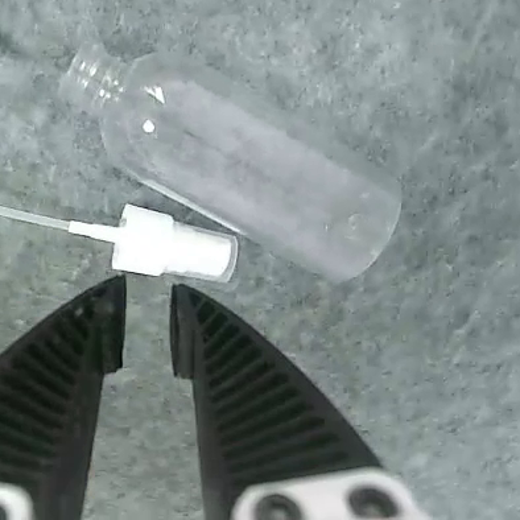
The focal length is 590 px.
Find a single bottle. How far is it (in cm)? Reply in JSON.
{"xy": [246, 169], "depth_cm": 21.8}
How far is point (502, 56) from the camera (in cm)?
21.4
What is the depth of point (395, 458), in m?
0.27
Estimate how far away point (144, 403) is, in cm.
24.4
